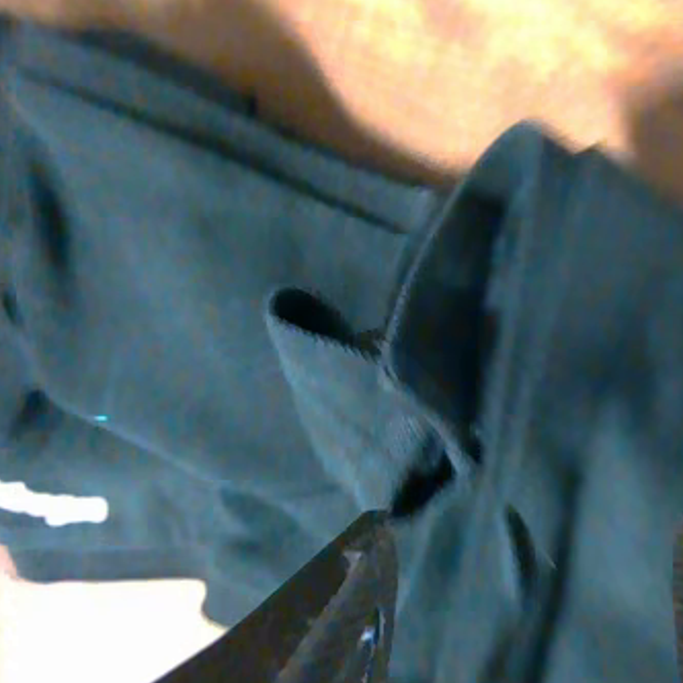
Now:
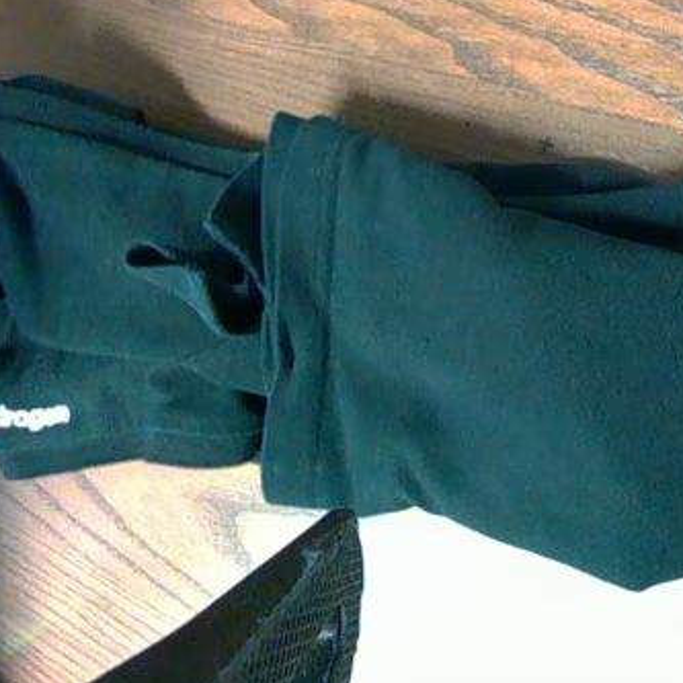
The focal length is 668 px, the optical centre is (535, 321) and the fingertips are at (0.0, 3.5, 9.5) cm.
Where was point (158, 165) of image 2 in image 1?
[273, 187]
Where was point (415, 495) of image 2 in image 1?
out of view
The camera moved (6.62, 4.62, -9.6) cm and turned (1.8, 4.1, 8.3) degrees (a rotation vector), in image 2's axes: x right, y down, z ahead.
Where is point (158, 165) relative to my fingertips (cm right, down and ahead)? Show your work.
In image 1: (273, 187)
Lens distortion: small
Without the rotation = (273, 187) rotated by (-1.8, -4.1, -8.3) degrees = (202, 248)
Parallax in y = 248 − 165 = 83 px
Pixels from centre = 248 − 321 = -73 px
Depth = (focal length × move down − pixels from centre × move ahead) / parallax = (668 × 4.62 − (-73) × (-9.6)) / 83 = (3086.16 − 700.8) / 83 = 2385.36 / 83 = 28.7 cm
Right of the camera ≈ -16.3 cm
Down from the camera ≈ -6.8 cm
From the fingertips = (right, down, depth) − fingertips = (-16.3, -6.8, 28.7) − (0.0, 3.5, 9.5) = (-16.3, -10.3, 19.2) cm
Between the fingers? no
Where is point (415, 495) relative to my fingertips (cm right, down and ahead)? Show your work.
In image 1: out of view, so can't triangulate
Estimated depth ≈ 25.6 cm
Right of the camera = (x − centre x) × depth / focal length = (415 − 535) × 25.6 / 668 = -4.6 cm
Down from the camera = (y − centre y) × depth / focal length = (495 − 321) × 25.6 / 668 = 6.7 cm
From the fingertips = (right, down, depth) − fingertips = (-4.6, 6.7, 25.6) − (0.0, 3.5, 9.5) = (-4.6, 3.2, 16.1) cm
Between the fingers? no
